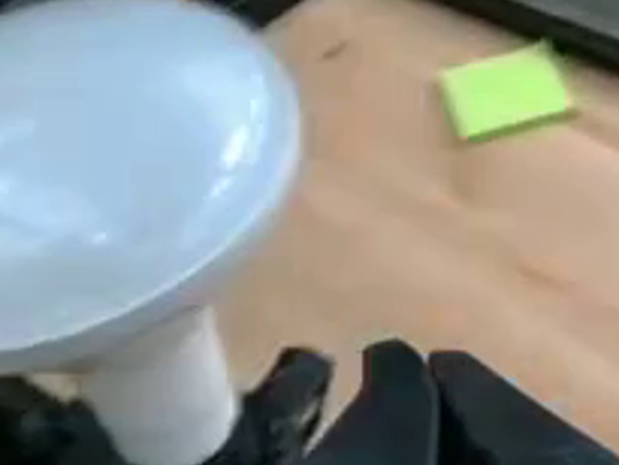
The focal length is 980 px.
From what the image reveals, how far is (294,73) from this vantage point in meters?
0.735

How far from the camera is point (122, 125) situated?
18.8 cm

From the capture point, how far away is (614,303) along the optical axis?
1.674ft

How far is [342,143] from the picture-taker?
662 millimetres

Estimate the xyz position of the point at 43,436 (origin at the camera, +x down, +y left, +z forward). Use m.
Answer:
(0.065, 0.085, 0.318)

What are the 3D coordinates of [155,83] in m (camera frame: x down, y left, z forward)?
(-0.029, 0.030, 0.193)

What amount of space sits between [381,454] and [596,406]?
42.0 centimetres

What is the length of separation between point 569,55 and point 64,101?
53.0cm

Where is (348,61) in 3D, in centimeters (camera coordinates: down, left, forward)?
(-12.7, -3.1, 72.9)

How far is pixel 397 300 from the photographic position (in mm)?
553

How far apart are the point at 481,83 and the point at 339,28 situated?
149mm

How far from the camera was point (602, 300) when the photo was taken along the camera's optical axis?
513 mm

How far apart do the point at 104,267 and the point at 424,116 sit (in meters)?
0.505

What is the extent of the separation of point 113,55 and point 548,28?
1.732 ft

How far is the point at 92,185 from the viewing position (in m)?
0.181

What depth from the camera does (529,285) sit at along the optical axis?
0.534 m

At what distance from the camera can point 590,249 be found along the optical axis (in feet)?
1.770
